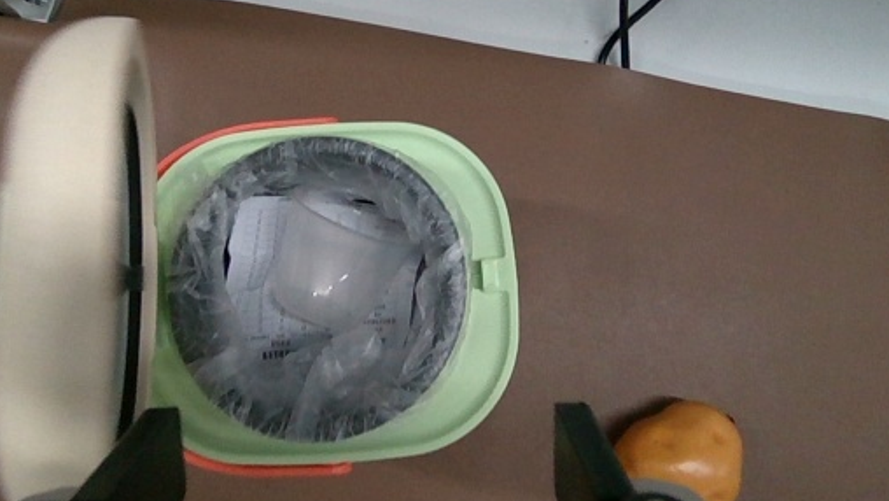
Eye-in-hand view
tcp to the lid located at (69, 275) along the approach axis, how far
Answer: 0.047 metres
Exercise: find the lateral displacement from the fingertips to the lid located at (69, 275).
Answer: 0.094 metres left
